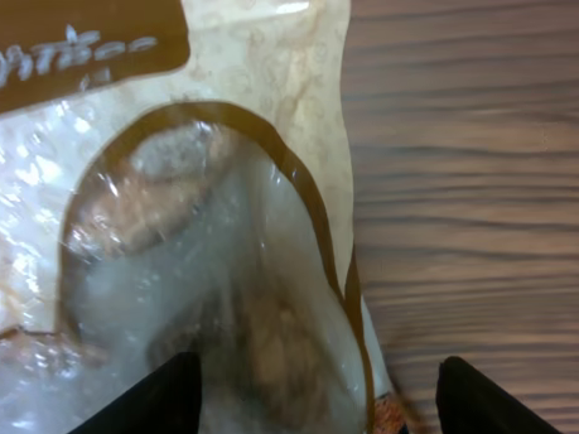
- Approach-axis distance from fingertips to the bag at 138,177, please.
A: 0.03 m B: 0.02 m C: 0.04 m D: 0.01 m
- C
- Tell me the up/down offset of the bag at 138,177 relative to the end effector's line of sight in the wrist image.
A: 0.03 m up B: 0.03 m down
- A
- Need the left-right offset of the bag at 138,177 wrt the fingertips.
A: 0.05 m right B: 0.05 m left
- B
